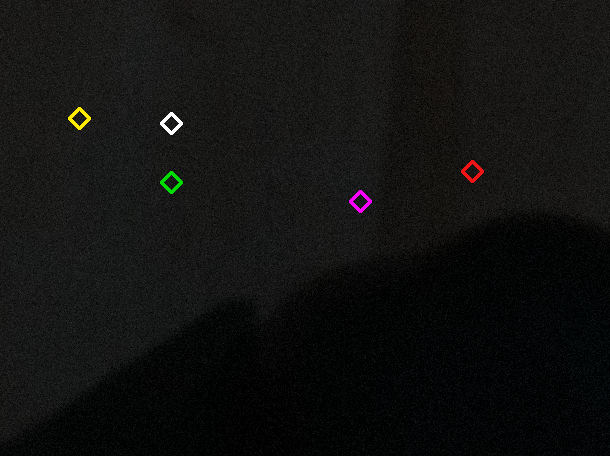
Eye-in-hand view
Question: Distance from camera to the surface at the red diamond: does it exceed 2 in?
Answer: yes

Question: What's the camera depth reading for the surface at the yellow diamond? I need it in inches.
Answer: 5.6 in

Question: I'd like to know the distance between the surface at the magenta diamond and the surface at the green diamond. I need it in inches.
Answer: 1.1 in

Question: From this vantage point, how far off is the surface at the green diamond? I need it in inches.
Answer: 5.4 in

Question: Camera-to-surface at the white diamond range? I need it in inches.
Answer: 5.6 in

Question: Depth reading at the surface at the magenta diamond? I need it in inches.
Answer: 5.3 in

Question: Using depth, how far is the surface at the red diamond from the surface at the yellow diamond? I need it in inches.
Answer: 2.4 in

